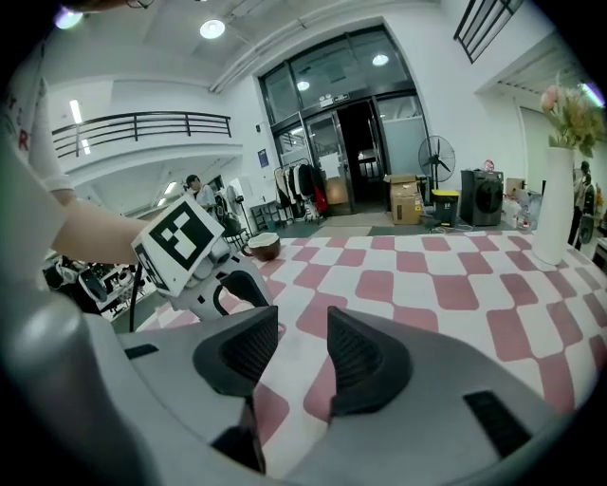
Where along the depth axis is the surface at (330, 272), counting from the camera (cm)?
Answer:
I'd estimate 31.1 centimeters.
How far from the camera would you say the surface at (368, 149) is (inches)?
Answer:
The depth is 108.5 inches.
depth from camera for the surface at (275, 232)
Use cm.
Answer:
The surface at (275, 232) sits about 347.6 centimeters away.
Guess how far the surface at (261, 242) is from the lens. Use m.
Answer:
Maybe 0.422 meters.
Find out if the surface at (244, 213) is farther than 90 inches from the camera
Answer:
yes
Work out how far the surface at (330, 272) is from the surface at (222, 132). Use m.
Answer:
Approximately 4.644 meters.
